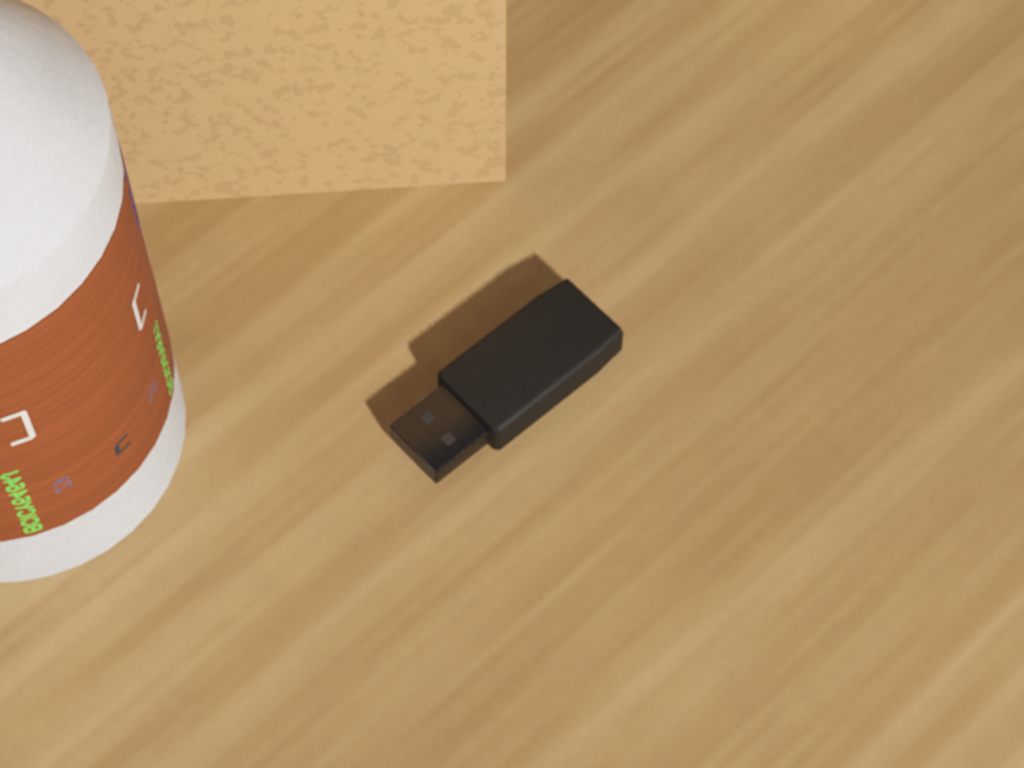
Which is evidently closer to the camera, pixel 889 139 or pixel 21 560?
pixel 21 560

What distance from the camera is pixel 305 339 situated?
1.236 feet

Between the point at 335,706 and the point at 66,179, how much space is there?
0.100 meters

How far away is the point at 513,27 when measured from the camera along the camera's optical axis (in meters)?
0.411

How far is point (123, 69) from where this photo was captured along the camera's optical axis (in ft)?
1.172

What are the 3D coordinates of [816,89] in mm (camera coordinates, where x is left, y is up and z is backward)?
(-57, 55, -404)

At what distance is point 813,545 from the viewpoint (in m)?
0.358

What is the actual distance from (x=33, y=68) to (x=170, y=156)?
0.092m

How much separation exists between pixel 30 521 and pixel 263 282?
68 millimetres

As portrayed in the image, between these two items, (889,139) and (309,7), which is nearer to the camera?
(309,7)

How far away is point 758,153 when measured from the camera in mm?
397

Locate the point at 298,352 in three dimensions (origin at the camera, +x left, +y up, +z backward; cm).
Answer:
(3.7, 0.5, -37.6)

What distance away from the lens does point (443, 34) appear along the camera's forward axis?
14.02 inches

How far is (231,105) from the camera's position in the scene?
36.8 centimetres

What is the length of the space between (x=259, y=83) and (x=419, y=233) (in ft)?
0.140

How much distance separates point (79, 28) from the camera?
34.7 centimetres

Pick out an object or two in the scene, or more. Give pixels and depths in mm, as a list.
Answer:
- USB stick (509, 380): 364 mm

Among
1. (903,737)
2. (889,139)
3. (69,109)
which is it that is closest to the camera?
(69,109)
